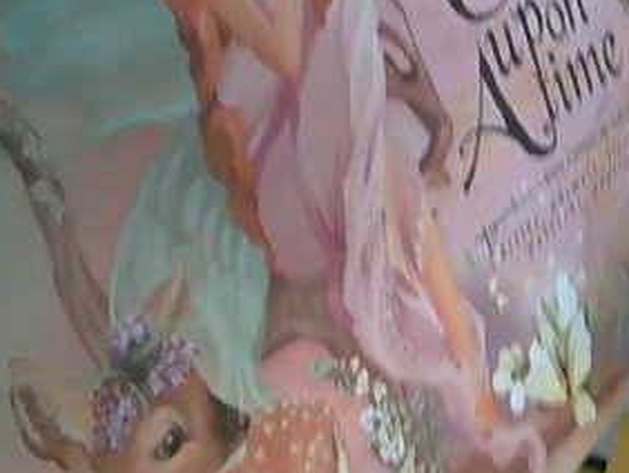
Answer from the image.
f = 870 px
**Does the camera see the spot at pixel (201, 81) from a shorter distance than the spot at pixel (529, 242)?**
yes

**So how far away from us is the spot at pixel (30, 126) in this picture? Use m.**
0.107

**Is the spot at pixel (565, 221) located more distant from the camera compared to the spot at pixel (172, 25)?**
yes

